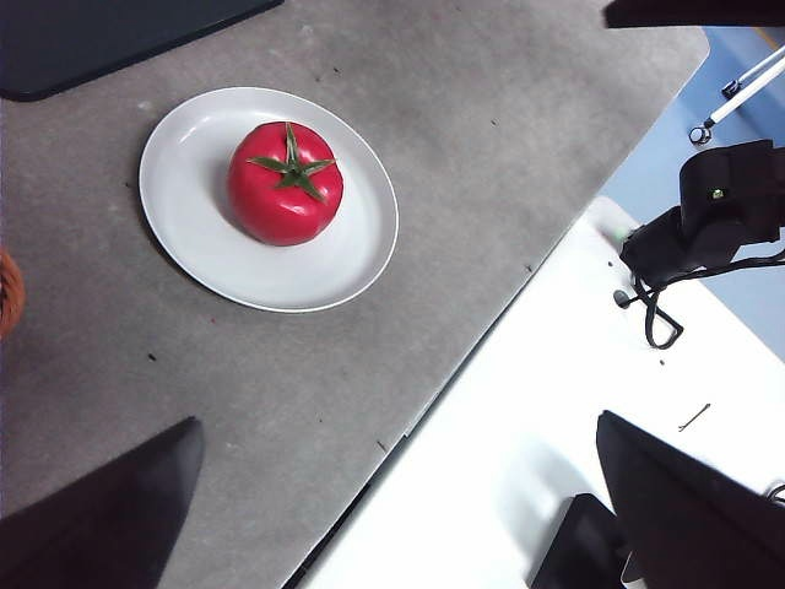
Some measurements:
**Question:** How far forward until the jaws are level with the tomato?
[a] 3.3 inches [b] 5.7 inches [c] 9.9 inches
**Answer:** c

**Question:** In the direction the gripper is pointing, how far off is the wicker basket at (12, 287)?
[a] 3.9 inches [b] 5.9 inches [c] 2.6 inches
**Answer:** b

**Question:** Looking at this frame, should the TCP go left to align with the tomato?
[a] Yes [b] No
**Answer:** a

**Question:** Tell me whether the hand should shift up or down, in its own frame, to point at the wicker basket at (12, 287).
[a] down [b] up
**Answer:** a

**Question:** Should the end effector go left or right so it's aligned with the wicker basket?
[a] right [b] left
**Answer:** b

